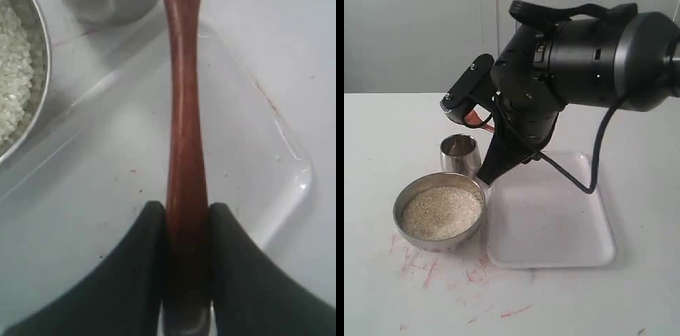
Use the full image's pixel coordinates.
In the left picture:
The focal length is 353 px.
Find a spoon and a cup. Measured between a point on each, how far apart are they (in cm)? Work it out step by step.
Spoon: at (183, 120), depth ≈ 10.7 cm
Cup: at (111, 6), depth ≈ 22.2 cm
Offset across the image ≈ 9.2 cm
Depth offset = 22.2 − 10.7 = 11.5 cm
Distance = √(offset across the image² + depth offset²) = √(9.2² + 11.5²) = 14.7 cm
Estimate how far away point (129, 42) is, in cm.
27.4
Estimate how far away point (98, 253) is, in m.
0.25
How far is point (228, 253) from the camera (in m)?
0.09
